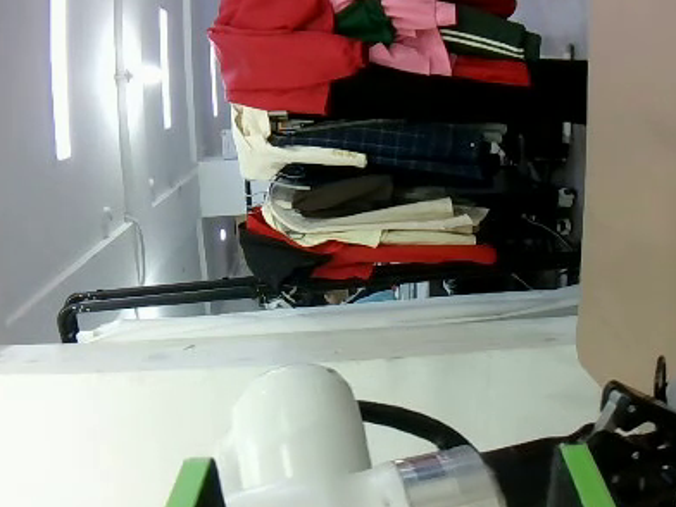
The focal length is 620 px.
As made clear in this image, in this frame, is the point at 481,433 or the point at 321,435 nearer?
the point at 321,435

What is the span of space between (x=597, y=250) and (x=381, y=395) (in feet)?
3.764

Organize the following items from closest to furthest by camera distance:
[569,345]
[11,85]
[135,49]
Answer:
[569,345]
[11,85]
[135,49]

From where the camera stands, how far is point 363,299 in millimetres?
2454

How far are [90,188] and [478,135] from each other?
2.314 metres

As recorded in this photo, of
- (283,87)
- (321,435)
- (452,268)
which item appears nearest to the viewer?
(321,435)

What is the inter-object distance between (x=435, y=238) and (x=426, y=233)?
37 millimetres

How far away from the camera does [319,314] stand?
232.8 cm

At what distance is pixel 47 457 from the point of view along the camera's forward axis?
1.887 meters

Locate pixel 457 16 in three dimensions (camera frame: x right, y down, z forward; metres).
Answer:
(0.329, -0.671, 1.654)

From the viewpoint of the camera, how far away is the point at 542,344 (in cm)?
189.4

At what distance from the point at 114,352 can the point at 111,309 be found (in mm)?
209

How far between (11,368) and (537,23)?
2.884m

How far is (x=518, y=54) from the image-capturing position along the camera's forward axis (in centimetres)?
170.9

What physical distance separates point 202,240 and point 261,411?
221.56 inches

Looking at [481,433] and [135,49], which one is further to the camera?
[135,49]

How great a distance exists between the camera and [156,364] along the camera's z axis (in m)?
1.897

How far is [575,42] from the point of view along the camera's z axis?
2580 mm

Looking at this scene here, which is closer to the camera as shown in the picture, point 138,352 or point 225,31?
point 225,31

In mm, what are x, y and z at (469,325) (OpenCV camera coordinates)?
(454, 246, 2113)

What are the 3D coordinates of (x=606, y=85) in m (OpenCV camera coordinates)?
(0.363, -0.235, 0.782)

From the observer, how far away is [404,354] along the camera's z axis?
1888mm

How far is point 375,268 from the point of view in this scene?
2.135m
